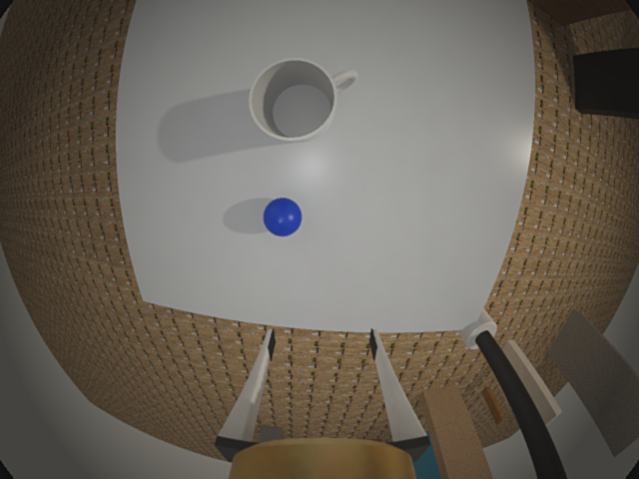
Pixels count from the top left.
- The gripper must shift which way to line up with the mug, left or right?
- Left.
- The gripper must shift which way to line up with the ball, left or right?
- Left.
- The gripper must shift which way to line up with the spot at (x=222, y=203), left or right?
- Left.
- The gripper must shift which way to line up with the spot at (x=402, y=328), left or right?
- Right.
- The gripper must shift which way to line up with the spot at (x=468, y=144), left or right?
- Right.
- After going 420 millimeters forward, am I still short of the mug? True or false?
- False.
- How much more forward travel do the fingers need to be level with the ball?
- About 173 millimeters.
